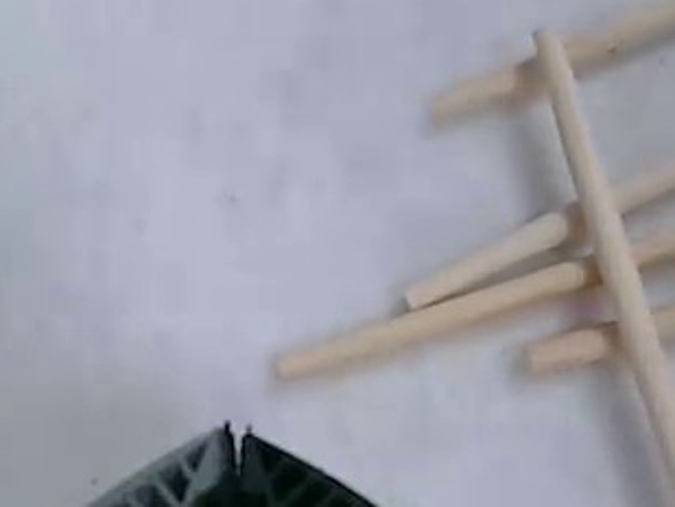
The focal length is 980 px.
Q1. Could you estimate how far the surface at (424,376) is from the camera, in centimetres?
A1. From the lens, the surface at (424,376) is about 16.8 cm away.

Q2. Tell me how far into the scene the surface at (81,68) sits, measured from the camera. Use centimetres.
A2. The surface at (81,68) is at a depth of 20.1 cm.

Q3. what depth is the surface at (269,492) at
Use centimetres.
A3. From the lens, the surface at (269,492) is about 11.8 cm away.

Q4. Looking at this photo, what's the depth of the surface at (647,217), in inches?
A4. In camera coordinates, the surface at (647,217) has a depth of 6.5 in.

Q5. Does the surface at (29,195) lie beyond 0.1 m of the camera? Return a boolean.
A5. true

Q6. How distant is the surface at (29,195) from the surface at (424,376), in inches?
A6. The direct distance between the surface at (424,376) and the surface at (29,195) works out to 3.5 in.

